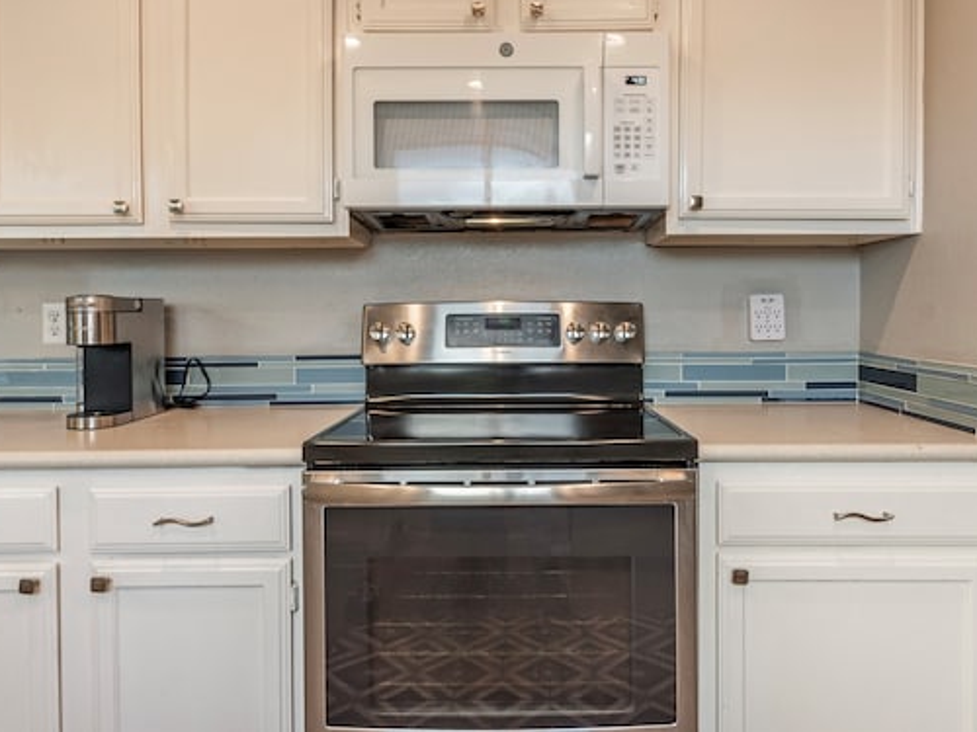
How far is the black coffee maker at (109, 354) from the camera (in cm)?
172.6
